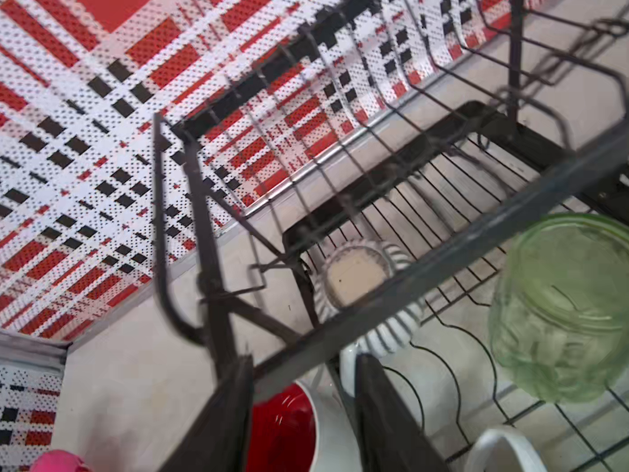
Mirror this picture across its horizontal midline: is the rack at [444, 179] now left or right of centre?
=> right
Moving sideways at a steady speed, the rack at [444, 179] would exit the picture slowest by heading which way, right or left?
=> left
